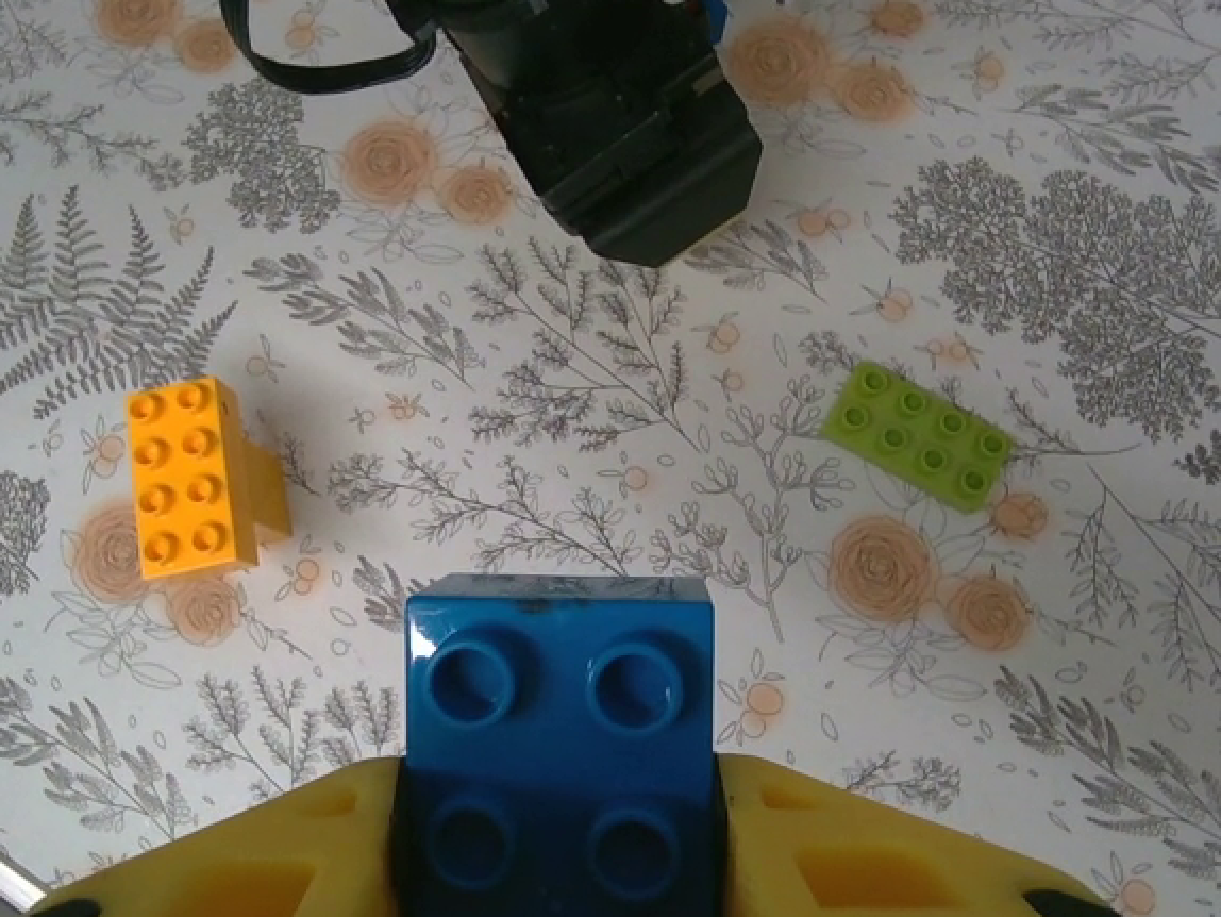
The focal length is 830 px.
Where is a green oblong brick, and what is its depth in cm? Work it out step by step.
Pixel: (917, 430)
Edges: (841, 394), (996, 479)
Size in the image = sqrt((996 - 841)^2 + (479 - 394)^2) = 177 px
True size: about 6.3 cm
Distance from the camera = focal length * true size / size in the image = 830 * 6.3 / 177 = 29.5 cm
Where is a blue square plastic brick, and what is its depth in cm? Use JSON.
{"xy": [562, 720], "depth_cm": 8.3}
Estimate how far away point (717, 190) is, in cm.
26.2
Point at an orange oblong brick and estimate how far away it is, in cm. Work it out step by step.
Pixel: (190, 475)
Edges: (189, 381), (219, 568)
Size in the image = sqrt((219 - 189)^2 + (568 - 381)^2) = 189 px
True size: about 6.3 cm
Distance from the camera = focal length * true size / size in the image = 830 * 6.3 / 189 = 27.7 cm
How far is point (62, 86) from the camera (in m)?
0.37
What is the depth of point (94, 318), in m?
0.35
